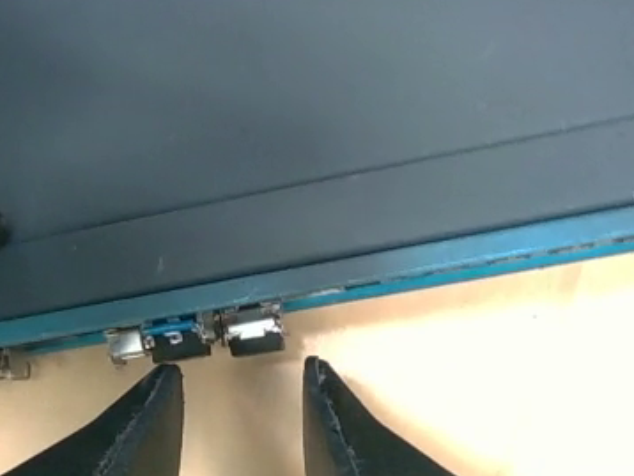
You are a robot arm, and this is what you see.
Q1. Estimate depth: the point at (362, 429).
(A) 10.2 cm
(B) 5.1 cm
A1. A

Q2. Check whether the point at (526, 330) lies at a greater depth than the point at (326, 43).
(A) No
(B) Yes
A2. B

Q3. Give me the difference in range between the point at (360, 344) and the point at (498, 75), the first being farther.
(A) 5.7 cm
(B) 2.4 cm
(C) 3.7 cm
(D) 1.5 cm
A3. C

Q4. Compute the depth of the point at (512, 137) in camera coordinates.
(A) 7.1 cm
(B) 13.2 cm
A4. B

